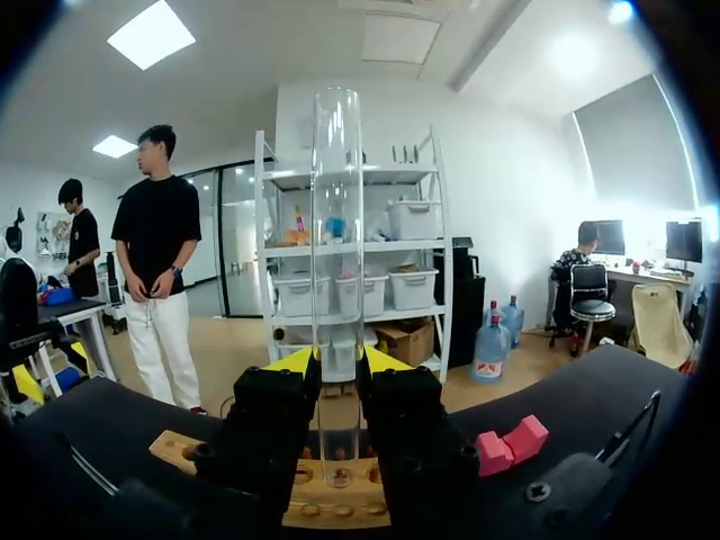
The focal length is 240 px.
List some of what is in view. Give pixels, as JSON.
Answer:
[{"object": "small red block", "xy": [506, 444]}, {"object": "clear test tube", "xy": [335, 281]}, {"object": "wooden rack", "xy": [172, 447]}]

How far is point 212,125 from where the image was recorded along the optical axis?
7.724 ft

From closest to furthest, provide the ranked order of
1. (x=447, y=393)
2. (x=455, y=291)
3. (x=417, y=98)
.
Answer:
(x=447, y=393) < (x=455, y=291) < (x=417, y=98)

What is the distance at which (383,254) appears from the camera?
183.1 centimetres

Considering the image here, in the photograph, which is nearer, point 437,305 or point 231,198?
point 437,305

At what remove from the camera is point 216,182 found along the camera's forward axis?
319.7 centimetres

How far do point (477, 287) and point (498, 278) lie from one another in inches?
21.76

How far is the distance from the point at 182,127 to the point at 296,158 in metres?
2.003

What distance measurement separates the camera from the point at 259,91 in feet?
6.095

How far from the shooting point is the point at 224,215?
3212mm

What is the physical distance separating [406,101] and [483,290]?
172.8cm

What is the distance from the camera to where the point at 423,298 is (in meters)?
1.373

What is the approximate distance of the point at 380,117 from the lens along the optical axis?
1758 millimetres

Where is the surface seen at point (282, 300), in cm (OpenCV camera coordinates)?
(-36.9, 22.9, 135.7)

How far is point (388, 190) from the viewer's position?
180.3cm

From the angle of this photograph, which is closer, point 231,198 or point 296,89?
point 296,89

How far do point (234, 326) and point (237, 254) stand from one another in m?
1.054

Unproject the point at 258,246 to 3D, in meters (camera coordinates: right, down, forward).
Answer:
(-0.515, -0.090, 1.336)
